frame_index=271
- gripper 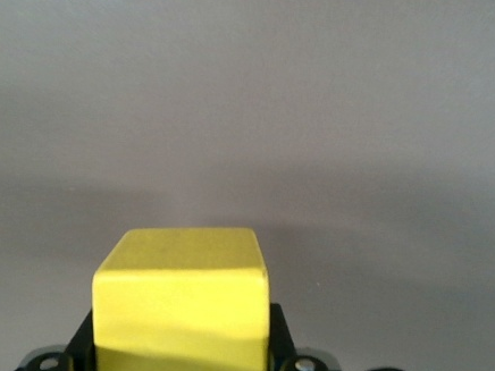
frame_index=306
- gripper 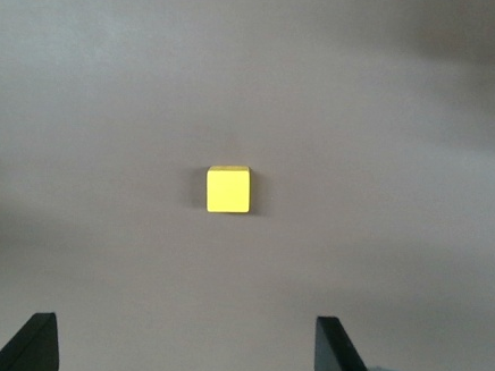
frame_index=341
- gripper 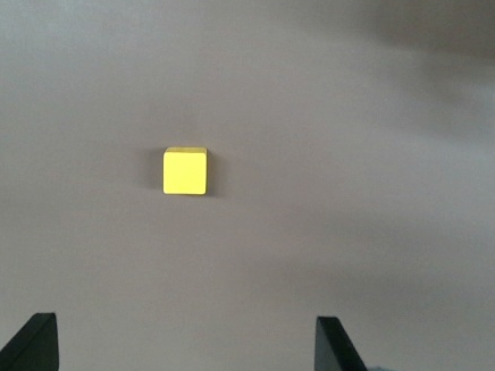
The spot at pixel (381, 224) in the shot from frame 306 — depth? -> Roughly 56.9 cm from the viewpoint.
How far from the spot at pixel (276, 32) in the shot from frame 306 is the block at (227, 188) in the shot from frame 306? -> roughly 20.2 cm
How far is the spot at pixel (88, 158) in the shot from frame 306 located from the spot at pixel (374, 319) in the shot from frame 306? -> About 42.8 cm, straight-line.
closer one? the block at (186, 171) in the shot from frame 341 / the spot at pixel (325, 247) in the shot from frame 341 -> It's the block at (186, 171) in the shot from frame 341.
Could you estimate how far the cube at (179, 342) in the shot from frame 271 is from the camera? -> Roughly 12.6 cm from the viewpoint.
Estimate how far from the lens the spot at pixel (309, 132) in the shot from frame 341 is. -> I'd estimate 55.7 cm.
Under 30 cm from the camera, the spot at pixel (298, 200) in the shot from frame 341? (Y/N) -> N
